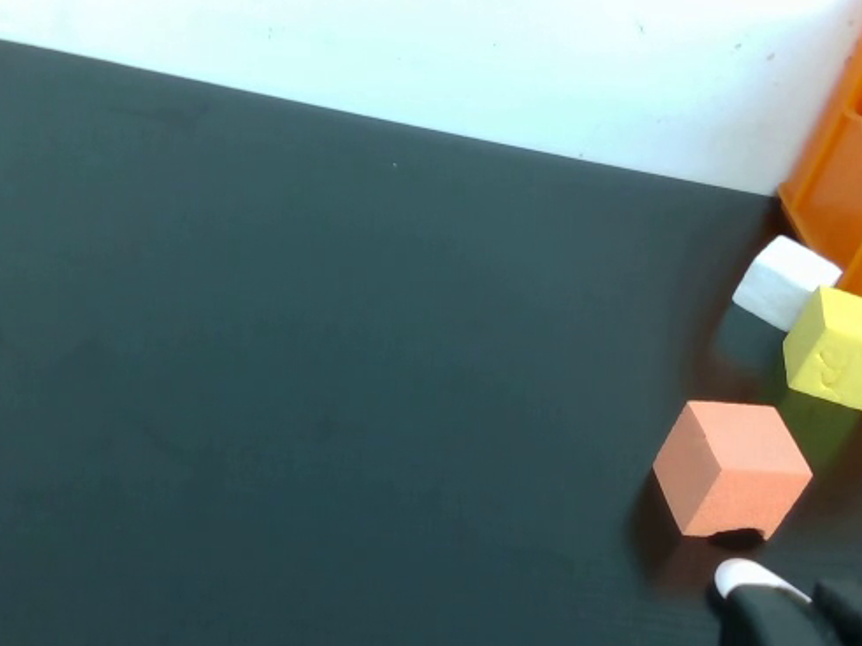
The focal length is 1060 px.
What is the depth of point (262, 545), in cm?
35.0
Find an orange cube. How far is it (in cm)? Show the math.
Location: (732, 471)
Edge pixels: (653, 468), (810, 472)
Size in the image = √((810 - 653)² + (472 - 468)²) = 157 px
Physical size ≈ 5.7 cm
Distance from the camera = focal length · physical size / size in the image = 1060 · 5.7 / 157 = 38.5 cm
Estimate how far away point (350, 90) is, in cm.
58.7
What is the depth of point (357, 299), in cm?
46.3
